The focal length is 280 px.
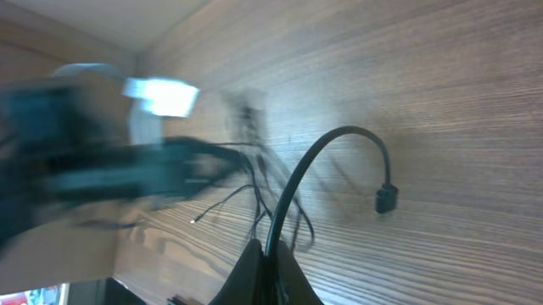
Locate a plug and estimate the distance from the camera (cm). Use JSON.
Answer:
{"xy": [386, 199], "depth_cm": 35.0}

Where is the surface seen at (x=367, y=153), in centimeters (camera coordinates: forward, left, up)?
(37.4, -13.5, -0.3)

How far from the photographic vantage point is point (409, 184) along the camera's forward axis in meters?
0.334

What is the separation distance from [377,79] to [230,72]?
333 mm

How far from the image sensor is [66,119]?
24.0cm

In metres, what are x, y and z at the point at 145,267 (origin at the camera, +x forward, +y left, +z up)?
(0.760, 0.343, -0.322)

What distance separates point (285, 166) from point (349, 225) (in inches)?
5.65

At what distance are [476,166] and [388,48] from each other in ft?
0.608

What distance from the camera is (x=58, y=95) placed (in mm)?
233

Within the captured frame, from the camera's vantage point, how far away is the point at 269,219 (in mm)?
477

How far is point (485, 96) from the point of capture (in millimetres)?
293

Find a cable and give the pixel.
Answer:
[307, 158]

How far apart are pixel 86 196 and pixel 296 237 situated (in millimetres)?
294

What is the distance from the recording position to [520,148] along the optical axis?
0.885 ft

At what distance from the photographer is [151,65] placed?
893 millimetres

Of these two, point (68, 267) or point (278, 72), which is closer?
point (278, 72)

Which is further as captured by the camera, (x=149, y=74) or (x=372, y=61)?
(x=149, y=74)

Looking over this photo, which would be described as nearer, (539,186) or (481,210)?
(539,186)

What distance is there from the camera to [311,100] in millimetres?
447
